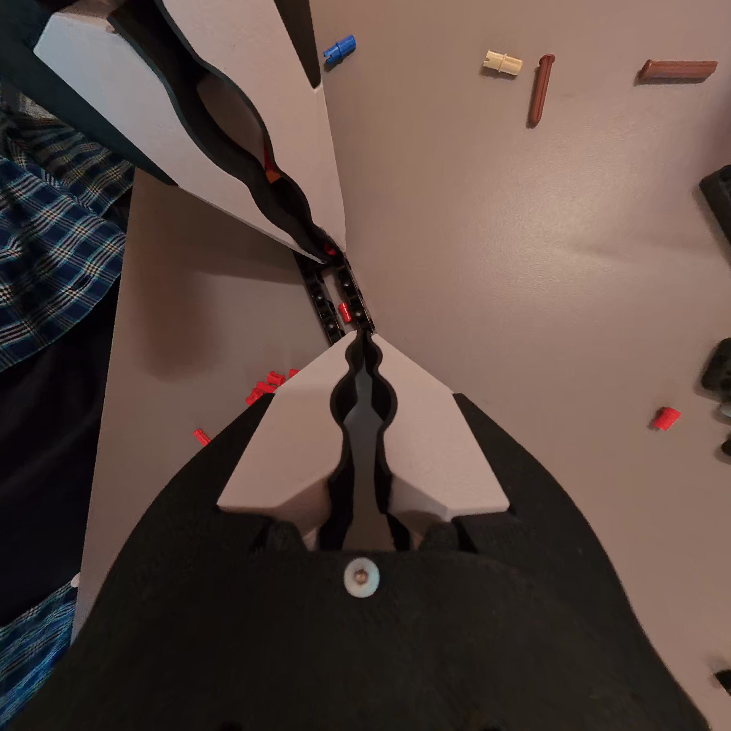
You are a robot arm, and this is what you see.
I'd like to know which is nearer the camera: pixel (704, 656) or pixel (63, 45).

pixel (63, 45)

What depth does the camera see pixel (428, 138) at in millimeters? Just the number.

146

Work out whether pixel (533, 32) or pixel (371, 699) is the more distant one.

pixel (533, 32)

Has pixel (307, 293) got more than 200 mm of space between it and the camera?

No.

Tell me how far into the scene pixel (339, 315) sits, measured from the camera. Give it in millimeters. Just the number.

163

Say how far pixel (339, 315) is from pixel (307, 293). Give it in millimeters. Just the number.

22

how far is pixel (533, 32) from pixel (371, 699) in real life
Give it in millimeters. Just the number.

219

